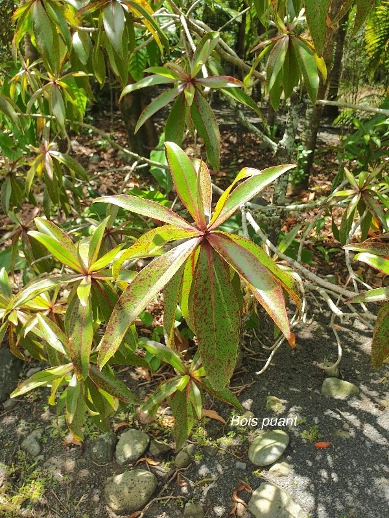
Operator: whats closer to the camera the red-spotted leaf at (216, 317) or the rounded stone at (129, 490)
Robot: red-spotted leaf
Operator: What is the depth value of the surface at (0, 386)? (in metres)
Robot: 1.64
Operator: What's the distance to the surface at (243, 429) from the camera position? (in metres)
Robot: 1.49
Operator: Determine whether the surface at (30, 429) is positioned at a distance of less than 4 metres from the camera. Reply YES or NO.
Robot: YES
Operator: distance camera the surface at (343, 421)
(in metres)
Robot: 1.47
